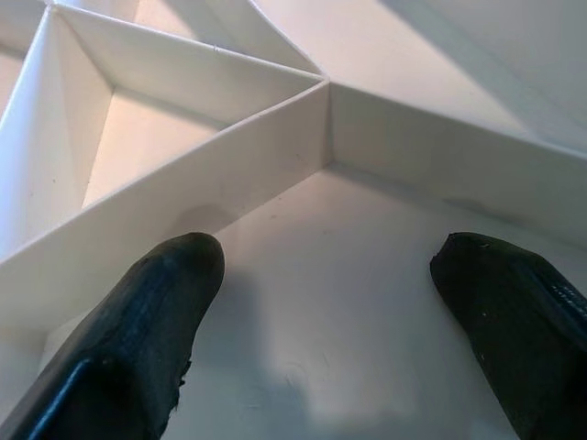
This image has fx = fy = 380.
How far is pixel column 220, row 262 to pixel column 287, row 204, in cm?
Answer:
3 centimetres
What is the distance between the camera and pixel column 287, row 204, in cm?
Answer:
12 centimetres
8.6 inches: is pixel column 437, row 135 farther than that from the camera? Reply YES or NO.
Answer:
NO
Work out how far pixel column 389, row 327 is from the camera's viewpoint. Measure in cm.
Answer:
10 centimetres
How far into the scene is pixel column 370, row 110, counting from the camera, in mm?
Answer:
94 millimetres
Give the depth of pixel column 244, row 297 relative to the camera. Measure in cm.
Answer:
11 centimetres
